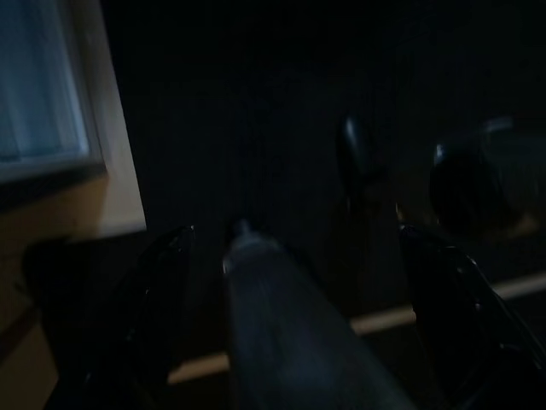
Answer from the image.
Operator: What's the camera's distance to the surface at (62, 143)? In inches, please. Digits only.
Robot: 16.7
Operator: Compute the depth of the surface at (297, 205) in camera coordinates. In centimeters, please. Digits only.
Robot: 60.1
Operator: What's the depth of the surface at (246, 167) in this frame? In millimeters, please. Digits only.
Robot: 580
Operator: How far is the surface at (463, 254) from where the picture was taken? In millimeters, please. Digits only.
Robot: 83
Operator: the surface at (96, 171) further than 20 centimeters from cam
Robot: yep
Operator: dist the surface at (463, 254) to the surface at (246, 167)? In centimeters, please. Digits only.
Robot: 51.1
